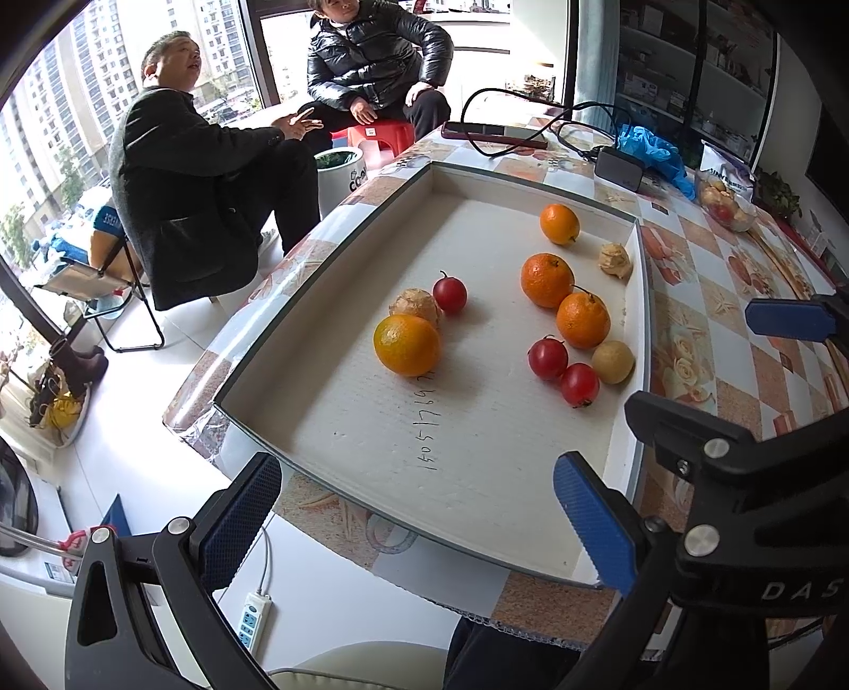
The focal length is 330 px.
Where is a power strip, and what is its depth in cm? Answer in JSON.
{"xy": [254, 612], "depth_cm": 55.8}
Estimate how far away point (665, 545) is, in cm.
5.0
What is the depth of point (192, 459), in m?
0.756
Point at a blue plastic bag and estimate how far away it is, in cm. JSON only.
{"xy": [641, 142], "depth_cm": 32.8}
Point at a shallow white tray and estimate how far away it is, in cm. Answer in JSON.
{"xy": [311, 391], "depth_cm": 18.8}
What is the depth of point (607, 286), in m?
0.224
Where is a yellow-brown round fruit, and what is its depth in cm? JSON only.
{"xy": [408, 346], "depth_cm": 16.7}
